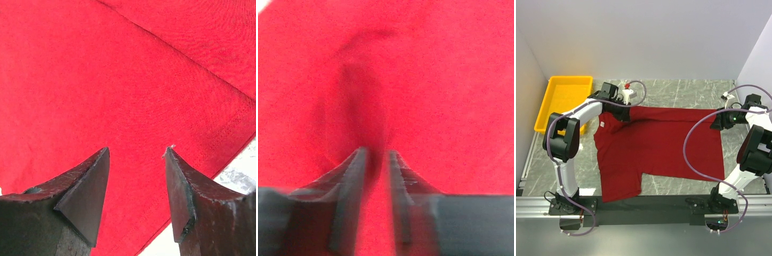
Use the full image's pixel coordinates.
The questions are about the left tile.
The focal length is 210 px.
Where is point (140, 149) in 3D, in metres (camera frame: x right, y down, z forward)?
(0.015, 0.025, 0.239)

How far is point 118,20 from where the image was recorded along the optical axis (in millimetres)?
231

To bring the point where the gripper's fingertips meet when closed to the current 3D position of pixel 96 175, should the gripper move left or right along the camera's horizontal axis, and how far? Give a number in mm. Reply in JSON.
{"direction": "left", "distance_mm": 23}

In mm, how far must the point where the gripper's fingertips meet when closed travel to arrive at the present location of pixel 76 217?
75

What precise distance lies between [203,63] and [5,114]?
0.950 ft

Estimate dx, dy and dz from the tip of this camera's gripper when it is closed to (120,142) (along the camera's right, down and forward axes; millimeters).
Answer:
(-15, -1, 100)

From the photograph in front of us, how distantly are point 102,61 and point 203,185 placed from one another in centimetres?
20.3

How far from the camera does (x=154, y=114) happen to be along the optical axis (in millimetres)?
227

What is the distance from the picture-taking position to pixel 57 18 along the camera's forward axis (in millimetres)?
265

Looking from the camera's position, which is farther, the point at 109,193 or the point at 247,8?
the point at 109,193

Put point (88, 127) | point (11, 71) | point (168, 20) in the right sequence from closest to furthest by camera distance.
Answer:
point (168, 20) < point (88, 127) < point (11, 71)

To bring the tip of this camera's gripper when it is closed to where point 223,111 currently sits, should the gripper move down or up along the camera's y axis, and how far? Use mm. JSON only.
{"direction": "up", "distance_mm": 33}

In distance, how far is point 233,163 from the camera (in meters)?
0.200

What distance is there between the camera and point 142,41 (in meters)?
0.223

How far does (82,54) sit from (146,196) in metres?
0.186

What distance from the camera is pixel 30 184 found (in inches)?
12.60

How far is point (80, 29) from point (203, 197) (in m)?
0.250

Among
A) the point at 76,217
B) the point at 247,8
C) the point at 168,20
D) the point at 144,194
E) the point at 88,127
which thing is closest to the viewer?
the point at 76,217

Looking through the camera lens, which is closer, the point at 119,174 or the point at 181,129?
the point at 181,129

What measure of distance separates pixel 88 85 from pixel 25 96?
0.105m

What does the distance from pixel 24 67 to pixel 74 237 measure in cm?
28.0

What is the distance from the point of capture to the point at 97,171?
4.50 inches

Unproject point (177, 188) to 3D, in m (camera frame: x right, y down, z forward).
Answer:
(0.022, 0.027, 0.091)

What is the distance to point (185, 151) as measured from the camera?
217 millimetres

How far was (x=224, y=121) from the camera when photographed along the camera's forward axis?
19.8 cm

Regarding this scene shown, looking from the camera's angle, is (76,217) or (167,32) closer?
(76,217)

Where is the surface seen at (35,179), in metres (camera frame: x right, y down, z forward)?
(-0.135, 0.076, 0.315)
